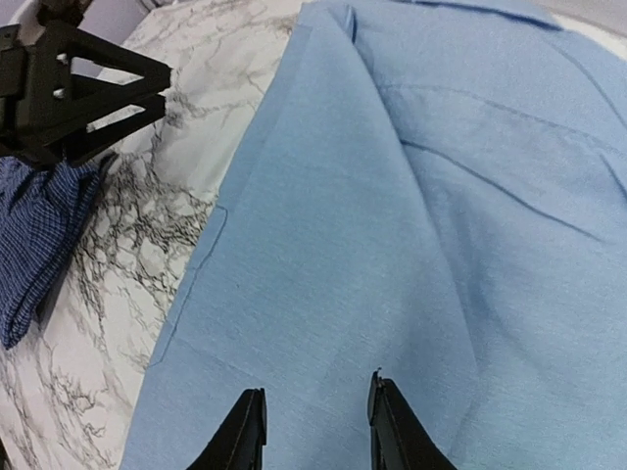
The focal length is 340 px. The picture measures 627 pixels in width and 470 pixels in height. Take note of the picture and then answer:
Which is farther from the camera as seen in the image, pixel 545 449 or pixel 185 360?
pixel 185 360

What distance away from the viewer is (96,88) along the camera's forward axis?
0.615 ft

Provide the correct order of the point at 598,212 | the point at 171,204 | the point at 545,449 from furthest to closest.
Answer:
the point at 171,204, the point at 598,212, the point at 545,449

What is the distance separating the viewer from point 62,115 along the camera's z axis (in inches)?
5.14

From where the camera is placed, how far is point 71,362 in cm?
25.0

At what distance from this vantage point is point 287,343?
186mm

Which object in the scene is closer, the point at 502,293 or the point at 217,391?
the point at 502,293

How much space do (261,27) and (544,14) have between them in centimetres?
27.4

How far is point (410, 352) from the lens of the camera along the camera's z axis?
0.160m

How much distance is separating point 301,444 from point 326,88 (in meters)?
0.232

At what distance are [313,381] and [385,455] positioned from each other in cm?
9.8

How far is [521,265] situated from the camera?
5.91 inches

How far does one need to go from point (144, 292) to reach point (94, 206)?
5.57 inches

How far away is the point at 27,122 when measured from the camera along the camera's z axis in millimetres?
118

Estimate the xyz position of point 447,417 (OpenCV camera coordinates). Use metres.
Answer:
(0.070, 0.092, 0.140)

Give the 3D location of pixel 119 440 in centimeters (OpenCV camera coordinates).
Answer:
(-14.7, 16.4, 20.3)

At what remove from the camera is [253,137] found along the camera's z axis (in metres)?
0.248

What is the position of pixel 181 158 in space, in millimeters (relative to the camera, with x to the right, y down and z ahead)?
(-108, -65, 277)

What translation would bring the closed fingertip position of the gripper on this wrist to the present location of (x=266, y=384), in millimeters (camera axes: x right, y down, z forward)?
(-23, 36, 87)

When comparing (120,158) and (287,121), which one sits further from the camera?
(120,158)

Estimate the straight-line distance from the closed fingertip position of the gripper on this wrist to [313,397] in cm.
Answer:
8.4

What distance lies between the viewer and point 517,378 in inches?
5.30

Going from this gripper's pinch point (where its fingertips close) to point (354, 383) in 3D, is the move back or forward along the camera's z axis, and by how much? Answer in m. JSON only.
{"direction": "forward", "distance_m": 0.071}

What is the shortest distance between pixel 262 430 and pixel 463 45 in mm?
254

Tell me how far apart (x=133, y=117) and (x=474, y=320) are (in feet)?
0.804

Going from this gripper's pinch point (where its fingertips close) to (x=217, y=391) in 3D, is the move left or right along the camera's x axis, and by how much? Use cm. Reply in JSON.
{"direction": "left", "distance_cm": 5.7}

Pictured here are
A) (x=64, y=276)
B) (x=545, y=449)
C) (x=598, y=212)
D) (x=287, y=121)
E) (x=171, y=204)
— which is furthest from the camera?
(x=64, y=276)
